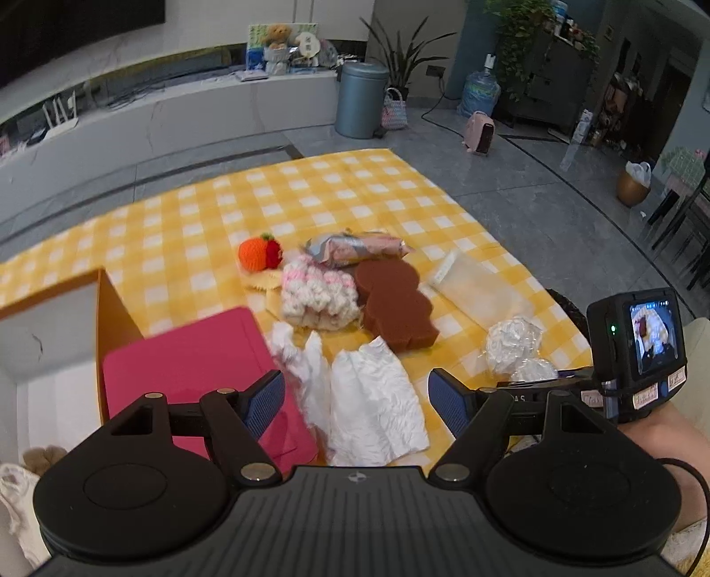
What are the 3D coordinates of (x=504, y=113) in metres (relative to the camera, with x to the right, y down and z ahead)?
(1.197, -1.486, 2.170)

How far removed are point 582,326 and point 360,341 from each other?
1.962ft

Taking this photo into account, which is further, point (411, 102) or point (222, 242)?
point (411, 102)

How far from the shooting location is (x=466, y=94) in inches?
80.25

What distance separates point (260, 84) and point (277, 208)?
4.107 ft

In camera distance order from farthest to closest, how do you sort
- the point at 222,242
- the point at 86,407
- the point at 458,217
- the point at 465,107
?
the point at 465,107, the point at 458,217, the point at 222,242, the point at 86,407

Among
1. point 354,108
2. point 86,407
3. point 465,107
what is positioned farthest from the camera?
point 465,107

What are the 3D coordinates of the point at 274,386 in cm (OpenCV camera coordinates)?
(-3.1, 3.3, 11.8)

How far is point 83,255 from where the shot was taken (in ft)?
1.181

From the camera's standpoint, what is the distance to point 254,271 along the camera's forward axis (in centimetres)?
37.5

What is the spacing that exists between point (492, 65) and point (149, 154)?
90.61 inches

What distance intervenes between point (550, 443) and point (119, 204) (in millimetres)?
1464

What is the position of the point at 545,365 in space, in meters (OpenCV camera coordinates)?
(0.191, 0.068, 0.290)

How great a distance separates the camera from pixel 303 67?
1.408 metres

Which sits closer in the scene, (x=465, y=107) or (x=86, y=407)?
(x=86, y=407)

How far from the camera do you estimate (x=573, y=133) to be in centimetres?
254.6

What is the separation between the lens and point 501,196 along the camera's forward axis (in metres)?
1.380

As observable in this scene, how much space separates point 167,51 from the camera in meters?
1.074

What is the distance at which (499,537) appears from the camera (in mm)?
43

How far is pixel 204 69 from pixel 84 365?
169.0 cm

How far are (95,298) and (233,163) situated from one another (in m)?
1.237

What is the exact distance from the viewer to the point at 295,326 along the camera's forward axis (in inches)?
13.28

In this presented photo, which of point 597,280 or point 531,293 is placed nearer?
point 531,293
